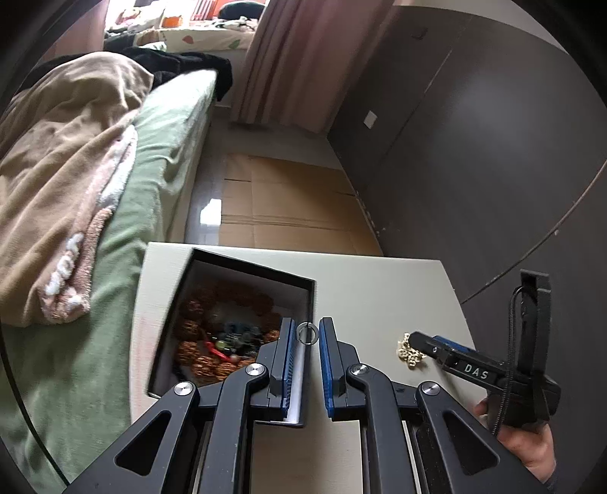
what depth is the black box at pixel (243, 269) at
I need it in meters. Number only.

0.184

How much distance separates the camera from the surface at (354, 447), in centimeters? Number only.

16.9

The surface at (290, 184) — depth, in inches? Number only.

42.8

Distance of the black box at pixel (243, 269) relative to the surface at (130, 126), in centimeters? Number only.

39.9

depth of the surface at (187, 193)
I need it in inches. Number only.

23.2

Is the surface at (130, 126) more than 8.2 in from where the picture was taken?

yes

